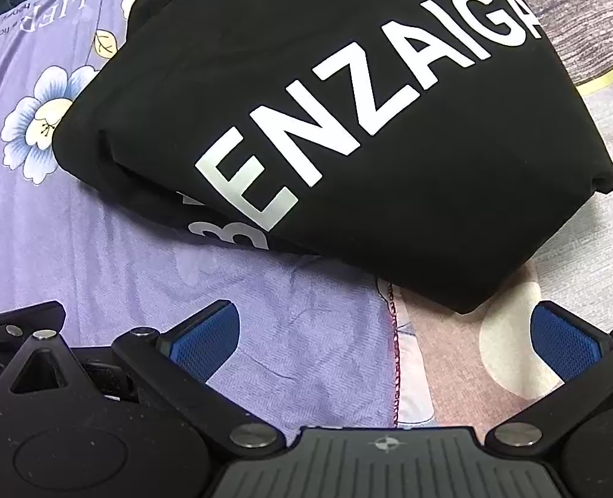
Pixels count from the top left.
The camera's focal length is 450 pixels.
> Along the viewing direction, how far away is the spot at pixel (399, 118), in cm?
~22.3 centimeters
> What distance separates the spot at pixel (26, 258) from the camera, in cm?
~34.7 centimeters
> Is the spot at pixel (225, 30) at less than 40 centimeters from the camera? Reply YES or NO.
YES
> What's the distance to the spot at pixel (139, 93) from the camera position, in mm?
~283 millimeters
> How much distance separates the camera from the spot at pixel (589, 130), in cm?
~21.6 centimeters
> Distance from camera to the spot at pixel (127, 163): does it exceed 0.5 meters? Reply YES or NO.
NO
